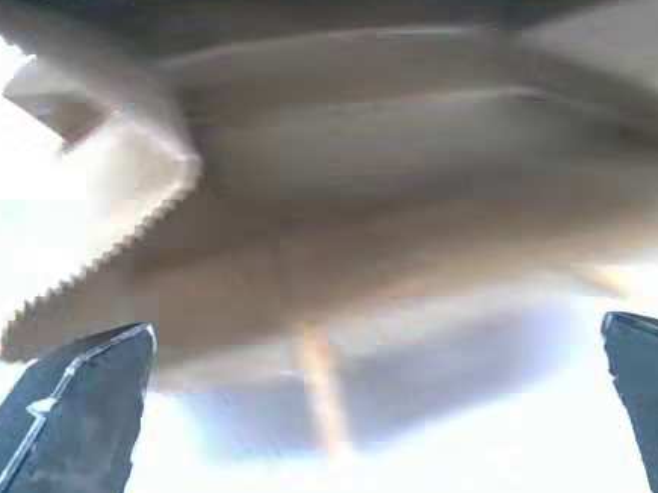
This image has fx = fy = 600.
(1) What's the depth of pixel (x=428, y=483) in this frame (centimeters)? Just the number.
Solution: 13.8
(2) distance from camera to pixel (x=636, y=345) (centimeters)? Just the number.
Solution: 9.3
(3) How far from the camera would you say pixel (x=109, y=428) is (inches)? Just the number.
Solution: 3.2
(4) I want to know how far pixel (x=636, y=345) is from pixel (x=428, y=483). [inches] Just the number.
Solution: 2.6
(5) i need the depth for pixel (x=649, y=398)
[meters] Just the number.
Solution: 0.089
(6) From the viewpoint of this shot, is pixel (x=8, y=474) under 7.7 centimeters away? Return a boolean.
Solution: True
